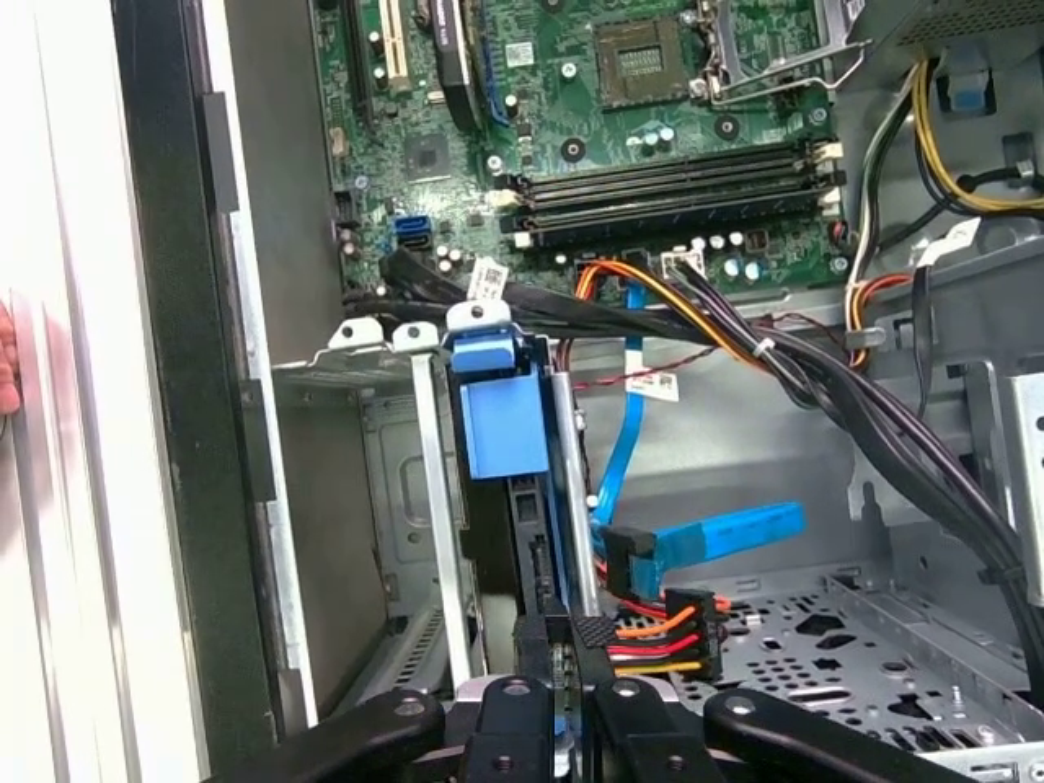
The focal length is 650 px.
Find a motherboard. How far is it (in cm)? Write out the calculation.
Pixel: (542, 137)
Edges: (328, 149), (834, 142)
Size in the image = sqrt((834 - 328)^2 + (149 - 142)^2) = 506 px
Actual size ≈ 24.0 cm
Distance = focal length * actual size / size in the image = 650 * 24.0 / 506 = 30.8 cm
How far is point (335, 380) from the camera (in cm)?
25.1
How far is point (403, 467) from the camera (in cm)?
33.2
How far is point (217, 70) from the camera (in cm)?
17.0
